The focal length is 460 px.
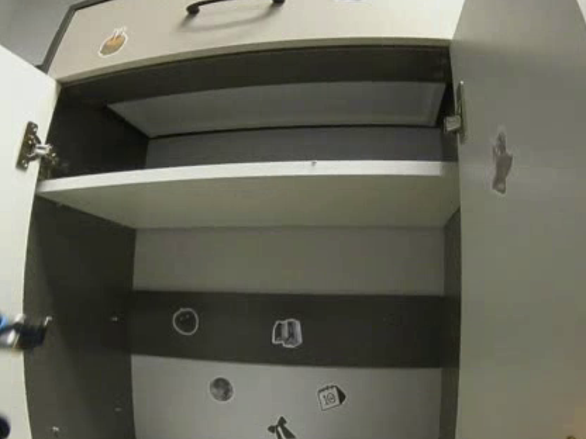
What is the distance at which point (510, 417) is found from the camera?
19.9 cm

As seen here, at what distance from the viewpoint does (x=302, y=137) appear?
693mm

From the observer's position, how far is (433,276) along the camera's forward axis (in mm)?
634

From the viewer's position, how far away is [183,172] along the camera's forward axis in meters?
0.44

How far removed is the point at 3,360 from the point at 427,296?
0.57m

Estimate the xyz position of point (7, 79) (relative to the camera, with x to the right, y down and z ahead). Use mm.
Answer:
(-314, -184, 400)

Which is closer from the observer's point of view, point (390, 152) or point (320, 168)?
point (320, 168)

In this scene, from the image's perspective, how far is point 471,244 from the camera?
1.110 ft

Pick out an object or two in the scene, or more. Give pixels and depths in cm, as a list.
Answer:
- drawer [266,17]: 44.1 cm

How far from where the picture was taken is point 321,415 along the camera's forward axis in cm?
61.1

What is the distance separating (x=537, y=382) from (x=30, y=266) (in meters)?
0.51

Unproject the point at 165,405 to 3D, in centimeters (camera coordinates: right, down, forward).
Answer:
(-21.9, 33.6, 65.9)

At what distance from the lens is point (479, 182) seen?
1.032 feet

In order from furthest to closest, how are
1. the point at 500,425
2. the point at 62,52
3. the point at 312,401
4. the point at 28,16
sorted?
the point at 28,16 > the point at 312,401 > the point at 62,52 > the point at 500,425

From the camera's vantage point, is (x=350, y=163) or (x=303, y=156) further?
(x=303, y=156)

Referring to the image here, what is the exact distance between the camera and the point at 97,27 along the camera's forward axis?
1.597 feet

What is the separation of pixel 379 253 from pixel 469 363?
1.163 ft

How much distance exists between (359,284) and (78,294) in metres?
0.41
